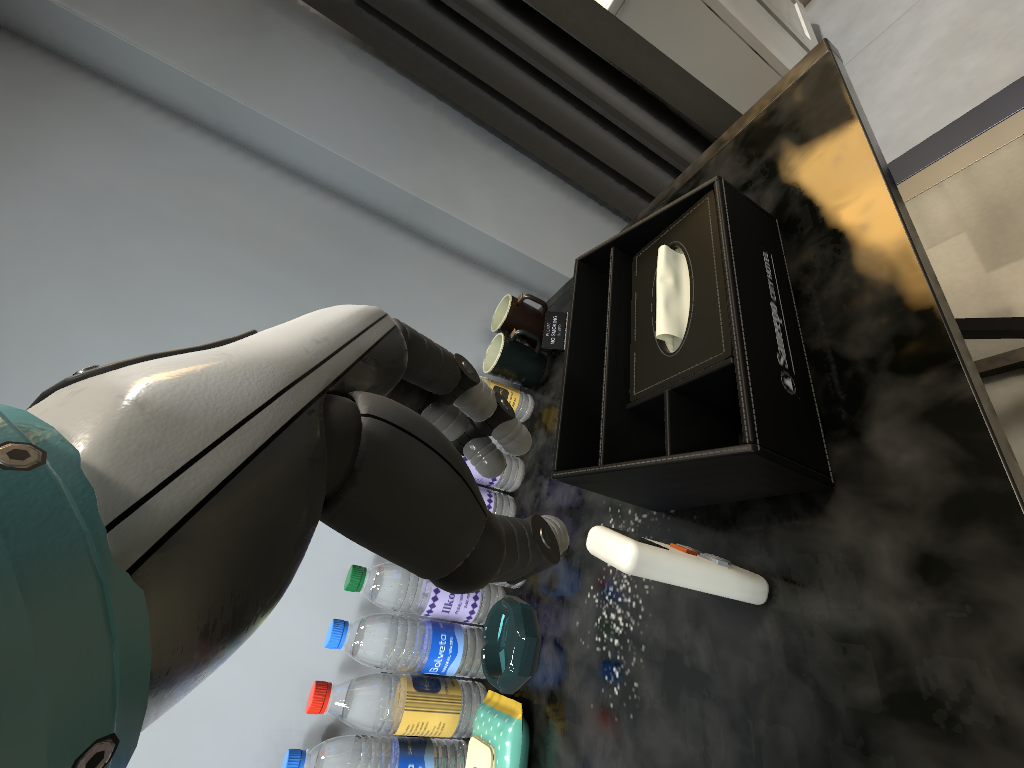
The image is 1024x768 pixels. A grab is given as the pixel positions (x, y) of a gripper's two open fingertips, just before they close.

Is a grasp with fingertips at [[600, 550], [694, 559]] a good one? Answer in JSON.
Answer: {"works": true}

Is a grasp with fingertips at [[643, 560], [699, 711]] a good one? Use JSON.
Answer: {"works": false, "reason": "finger_hits_object"}

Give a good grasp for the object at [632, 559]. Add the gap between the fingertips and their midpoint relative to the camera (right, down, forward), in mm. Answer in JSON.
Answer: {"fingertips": [[633, 587], [648, 523]], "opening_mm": 43, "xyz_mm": [89, 118, 286]}

